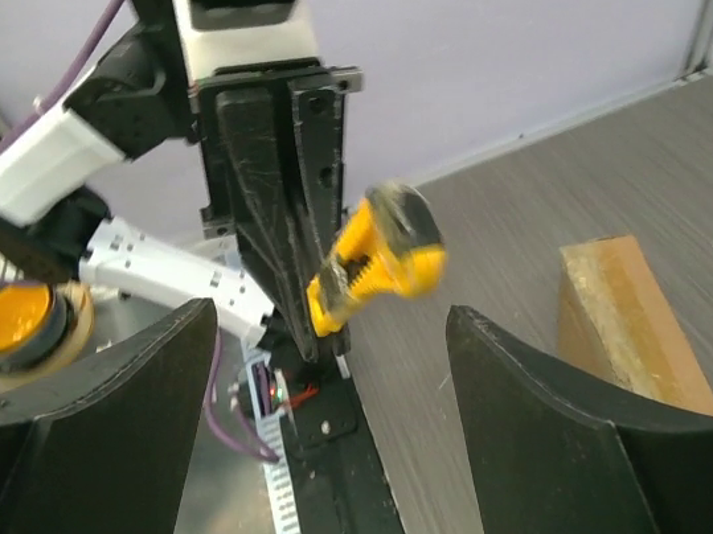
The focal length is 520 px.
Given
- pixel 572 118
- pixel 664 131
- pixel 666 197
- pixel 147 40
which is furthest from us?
pixel 572 118

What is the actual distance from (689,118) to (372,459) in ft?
2.241

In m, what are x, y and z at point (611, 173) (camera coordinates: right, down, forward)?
(0.367, -0.134, 0.751)

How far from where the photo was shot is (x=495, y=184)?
0.789 metres

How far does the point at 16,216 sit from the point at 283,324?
0.264 metres

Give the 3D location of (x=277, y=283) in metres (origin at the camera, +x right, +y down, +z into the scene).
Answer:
(-0.039, 0.008, 0.252)

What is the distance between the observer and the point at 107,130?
13.15 inches

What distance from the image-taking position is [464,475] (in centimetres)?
54.7

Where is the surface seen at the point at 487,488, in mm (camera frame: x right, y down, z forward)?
(28, 47, 113)

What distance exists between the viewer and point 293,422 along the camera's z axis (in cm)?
61.7

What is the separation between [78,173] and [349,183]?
20.61 inches

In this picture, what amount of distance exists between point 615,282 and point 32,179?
487 mm

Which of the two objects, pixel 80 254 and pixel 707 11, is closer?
pixel 80 254

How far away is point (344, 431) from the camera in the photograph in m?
0.595

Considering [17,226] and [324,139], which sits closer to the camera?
[324,139]

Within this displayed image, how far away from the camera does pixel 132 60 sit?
303mm

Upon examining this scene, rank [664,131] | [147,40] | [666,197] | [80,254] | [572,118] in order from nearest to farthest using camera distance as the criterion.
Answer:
1. [147,40]
2. [80,254]
3. [666,197]
4. [664,131]
5. [572,118]

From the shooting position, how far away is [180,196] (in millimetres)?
787

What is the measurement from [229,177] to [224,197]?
1.37 inches

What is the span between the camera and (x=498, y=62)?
0.777 m

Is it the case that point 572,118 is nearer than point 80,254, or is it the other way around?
point 80,254

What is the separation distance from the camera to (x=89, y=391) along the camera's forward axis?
0.080 metres

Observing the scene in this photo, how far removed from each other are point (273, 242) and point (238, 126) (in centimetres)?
5.3
